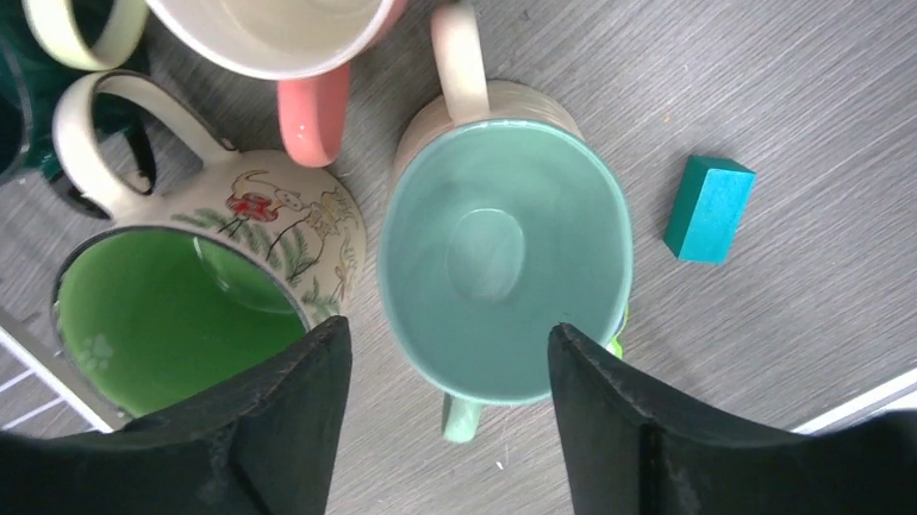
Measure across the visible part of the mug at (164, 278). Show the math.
Actual size ≈ 12.7 cm
Edges: (103, 395), (234, 147)
Size in pixels = √((234 − 103)² + (395 − 147)²) = 280 px
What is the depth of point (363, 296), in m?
0.313
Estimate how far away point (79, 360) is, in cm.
20.3
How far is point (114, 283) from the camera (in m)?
0.214
